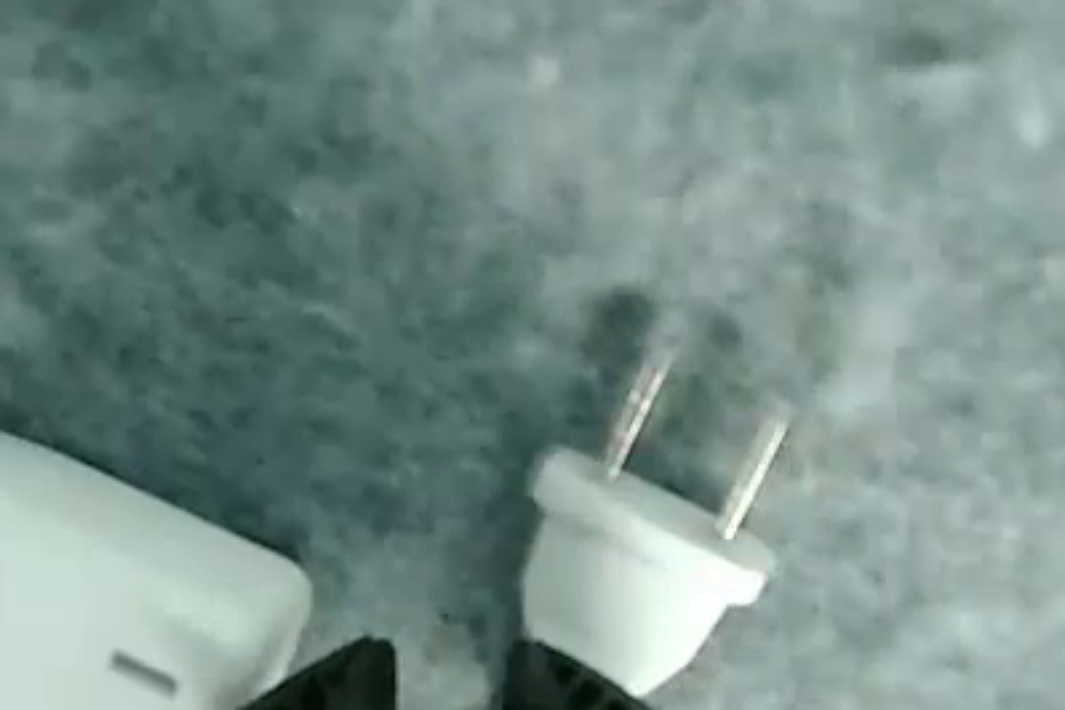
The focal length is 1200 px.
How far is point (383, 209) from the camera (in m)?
0.116
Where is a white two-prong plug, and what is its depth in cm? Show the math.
Pixel: (644, 561)
Opposite edges: (536, 467), (764, 584)
Span in pixels = √((764 - 536)² + (584 - 467)²) = 256 px
Actual span ≈ 2.5 cm
Depth = focal length · actual span / span in pixels = 1200 · 2.5 / 256 = 11.7 cm
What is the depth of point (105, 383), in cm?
12.2
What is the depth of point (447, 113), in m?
0.114
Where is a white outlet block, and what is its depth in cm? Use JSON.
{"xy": [20, 612], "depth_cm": 11.1}
